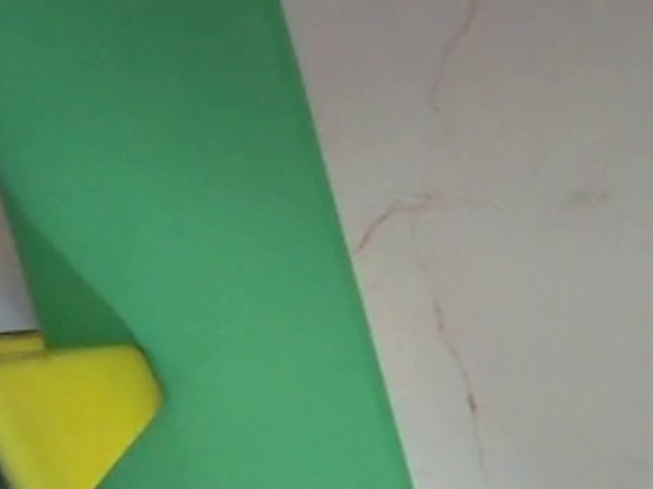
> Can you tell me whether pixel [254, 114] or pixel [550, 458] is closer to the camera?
Pixel [550, 458].
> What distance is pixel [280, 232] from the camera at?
7 in.
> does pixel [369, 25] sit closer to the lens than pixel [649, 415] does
No.
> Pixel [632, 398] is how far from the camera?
5 in.
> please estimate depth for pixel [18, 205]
10 in.
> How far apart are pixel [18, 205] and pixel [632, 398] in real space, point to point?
7 in.
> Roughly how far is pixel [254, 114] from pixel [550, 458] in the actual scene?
3 in.
